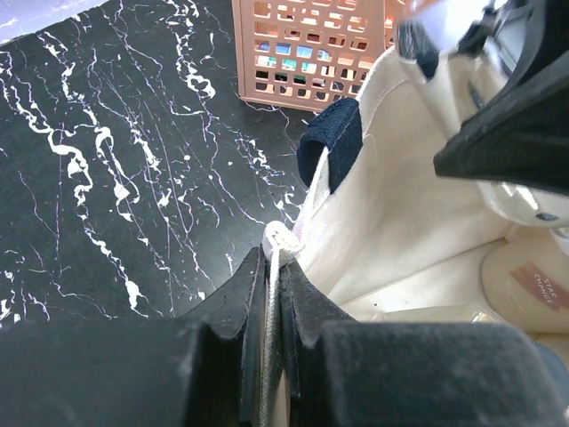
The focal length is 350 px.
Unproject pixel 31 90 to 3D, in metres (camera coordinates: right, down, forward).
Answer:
(-0.292, -0.149, 0.408)

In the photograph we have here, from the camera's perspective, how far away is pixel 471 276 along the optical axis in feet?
1.177

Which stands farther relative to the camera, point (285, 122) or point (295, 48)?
point (285, 122)

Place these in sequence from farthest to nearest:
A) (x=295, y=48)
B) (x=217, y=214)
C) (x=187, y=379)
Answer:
(x=217, y=214) > (x=295, y=48) > (x=187, y=379)

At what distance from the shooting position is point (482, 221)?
1.110 feet

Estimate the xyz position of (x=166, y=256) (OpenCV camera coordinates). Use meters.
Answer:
(-0.114, 0.042, 0.358)

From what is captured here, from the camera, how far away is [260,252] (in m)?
0.140

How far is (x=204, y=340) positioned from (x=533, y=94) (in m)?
0.134

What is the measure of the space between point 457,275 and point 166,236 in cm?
30.5

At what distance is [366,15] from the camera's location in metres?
0.286

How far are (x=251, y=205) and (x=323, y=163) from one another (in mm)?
242

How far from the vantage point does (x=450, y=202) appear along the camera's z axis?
306mm

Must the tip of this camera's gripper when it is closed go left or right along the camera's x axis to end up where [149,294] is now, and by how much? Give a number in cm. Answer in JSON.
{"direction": "left", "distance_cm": 12.6}

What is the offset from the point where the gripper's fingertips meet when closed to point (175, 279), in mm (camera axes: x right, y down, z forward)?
(-101, 45, 202)

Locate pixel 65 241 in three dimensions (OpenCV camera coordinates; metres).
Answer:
(-0.220, 0.026, 0.357)

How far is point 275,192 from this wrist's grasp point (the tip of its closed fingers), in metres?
0.240

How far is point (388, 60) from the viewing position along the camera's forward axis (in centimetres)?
18.4

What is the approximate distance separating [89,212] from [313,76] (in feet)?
0.907

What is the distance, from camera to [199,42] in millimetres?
441

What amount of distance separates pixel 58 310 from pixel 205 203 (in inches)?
6.98

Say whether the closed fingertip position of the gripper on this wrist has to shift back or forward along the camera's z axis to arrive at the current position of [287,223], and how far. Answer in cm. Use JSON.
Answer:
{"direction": "forward", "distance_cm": 22.5}

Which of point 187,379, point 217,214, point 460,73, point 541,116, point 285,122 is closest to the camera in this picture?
point 187,379

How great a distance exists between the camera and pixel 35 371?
31 millimetres

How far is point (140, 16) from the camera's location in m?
0.449

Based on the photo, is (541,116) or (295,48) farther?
(295,48)

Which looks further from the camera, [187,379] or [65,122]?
[65,122]

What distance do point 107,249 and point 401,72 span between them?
0.316m
